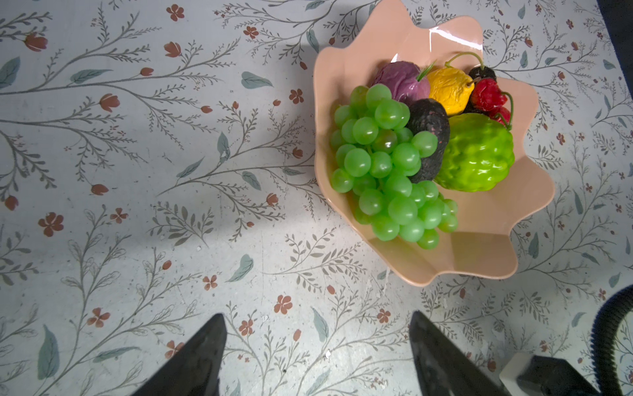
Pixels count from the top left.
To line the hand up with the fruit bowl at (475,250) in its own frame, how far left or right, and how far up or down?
right by 15.2 cm; down by 4.7 cm
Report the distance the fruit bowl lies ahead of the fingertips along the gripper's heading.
approximately 10.3 cm
